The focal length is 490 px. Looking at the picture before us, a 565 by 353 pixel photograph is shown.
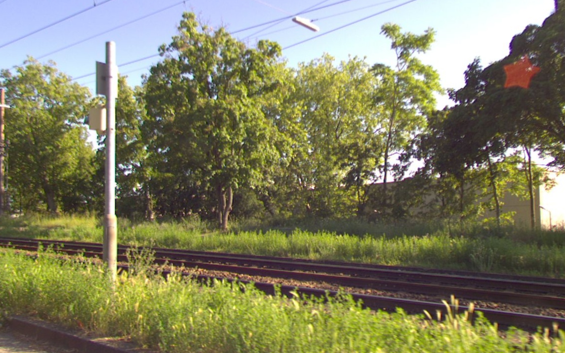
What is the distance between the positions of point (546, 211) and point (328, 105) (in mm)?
18763

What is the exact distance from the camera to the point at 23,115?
42778 millimetres

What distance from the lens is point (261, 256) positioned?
14.2 meters

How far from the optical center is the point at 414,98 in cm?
3247

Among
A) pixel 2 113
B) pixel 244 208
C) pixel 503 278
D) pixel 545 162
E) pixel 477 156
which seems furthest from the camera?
pixel 2 113

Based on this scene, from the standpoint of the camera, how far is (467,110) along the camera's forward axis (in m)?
24.8

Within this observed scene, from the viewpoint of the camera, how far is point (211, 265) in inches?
572

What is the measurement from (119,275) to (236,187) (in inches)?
558

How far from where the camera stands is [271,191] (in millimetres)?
41880

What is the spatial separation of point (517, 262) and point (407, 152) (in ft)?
79.6

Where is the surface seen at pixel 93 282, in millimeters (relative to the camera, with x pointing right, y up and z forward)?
(-4338, -2362, 11335)

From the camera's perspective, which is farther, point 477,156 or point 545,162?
point 545,162

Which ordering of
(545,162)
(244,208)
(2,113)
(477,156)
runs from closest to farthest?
1. (477,156)
2. (545,162)
3. (244,208)
4. (2,113)

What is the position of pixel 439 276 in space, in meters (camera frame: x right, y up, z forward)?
(3.39, -2.09, 10.55)

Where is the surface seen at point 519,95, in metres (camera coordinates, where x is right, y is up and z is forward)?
(9.53, 3.15, 19.95)

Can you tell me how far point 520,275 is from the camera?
9.98 metres

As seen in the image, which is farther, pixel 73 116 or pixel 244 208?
pixel 73 116

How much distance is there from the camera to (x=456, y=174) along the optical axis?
24.2m

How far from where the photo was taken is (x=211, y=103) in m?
24.9

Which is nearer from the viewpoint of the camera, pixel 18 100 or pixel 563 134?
pixel 563 134

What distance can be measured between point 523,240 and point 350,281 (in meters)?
9.20

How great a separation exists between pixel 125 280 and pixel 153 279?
0.64 m

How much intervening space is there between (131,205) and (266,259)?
1259 inches
